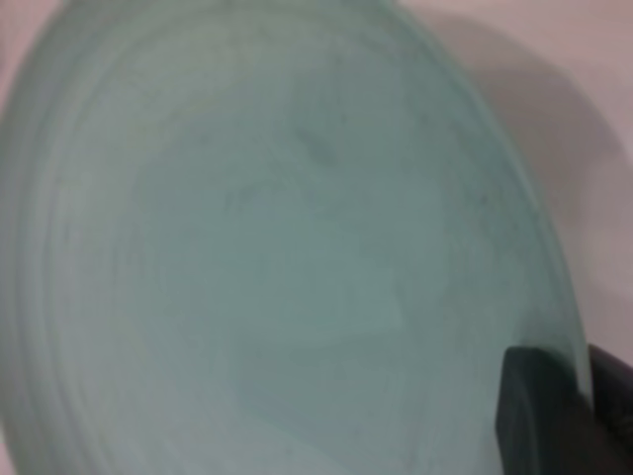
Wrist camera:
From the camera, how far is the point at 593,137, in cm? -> Approx. 17 centimeters
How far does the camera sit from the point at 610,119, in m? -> Approx. 0.17 meters
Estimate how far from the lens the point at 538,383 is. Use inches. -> Approx. 4 inches
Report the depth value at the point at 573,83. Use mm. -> Approx. 173 millimeters
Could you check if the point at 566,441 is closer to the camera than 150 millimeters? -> Yes
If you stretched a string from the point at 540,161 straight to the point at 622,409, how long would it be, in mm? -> Approx. 91 millimeters
